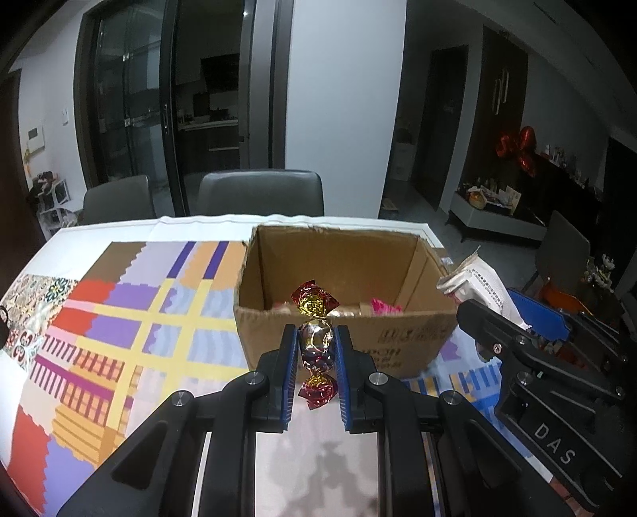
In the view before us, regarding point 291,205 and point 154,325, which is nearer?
point 154,325

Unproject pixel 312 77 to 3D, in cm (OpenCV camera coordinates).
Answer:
(-1.4, -97.7, 95.5)

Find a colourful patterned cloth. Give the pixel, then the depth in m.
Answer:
[131, 330], 0.328 m

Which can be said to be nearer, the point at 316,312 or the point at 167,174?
the point at 316,312

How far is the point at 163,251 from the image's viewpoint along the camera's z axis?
507 mm

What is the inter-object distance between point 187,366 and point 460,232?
103.36 inches

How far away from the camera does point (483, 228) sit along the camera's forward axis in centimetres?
195.5

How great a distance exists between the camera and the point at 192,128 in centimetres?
259.3

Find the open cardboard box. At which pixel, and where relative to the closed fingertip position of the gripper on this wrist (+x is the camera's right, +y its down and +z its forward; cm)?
(393,341), offset (7.9, 3.8, 10.2)

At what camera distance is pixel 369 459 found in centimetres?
22.0

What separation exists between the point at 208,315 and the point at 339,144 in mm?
1168

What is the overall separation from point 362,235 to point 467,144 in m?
2.406

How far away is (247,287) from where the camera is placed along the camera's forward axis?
0.253 meters

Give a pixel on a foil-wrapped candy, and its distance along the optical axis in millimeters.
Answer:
(317, 342), 111 millimeters

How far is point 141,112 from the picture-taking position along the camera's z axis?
102.6 cm

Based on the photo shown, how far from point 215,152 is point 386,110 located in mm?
2603

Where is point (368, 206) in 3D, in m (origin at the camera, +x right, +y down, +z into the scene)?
(0.329, -0.394, 1.462)

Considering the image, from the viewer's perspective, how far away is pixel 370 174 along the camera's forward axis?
132.8 centimetres

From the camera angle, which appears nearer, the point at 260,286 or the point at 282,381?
the point at 282,381

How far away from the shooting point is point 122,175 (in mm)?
1275
